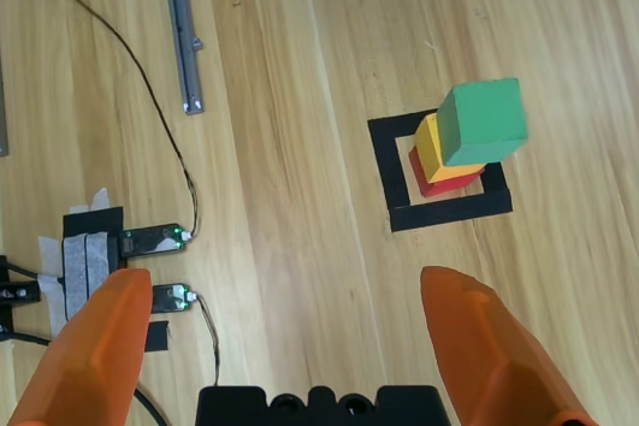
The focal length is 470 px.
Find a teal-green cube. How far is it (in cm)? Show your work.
Location: (480, 116)
Opposite edges: (475, 82), (488, 161)
Span in pixels = sqrt((488 - 475)^2 + (161 - 82)^2) = 80 px
Actual span ≈ 5.1 cm
Distance = focal length * actual span / span in pixels = 470 * 5.1 / 80 = 30.0 cm
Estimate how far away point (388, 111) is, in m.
0.413
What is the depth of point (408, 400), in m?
0.081
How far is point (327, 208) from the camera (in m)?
0.406
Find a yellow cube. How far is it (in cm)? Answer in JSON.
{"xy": [427, 136], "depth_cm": 33.3}
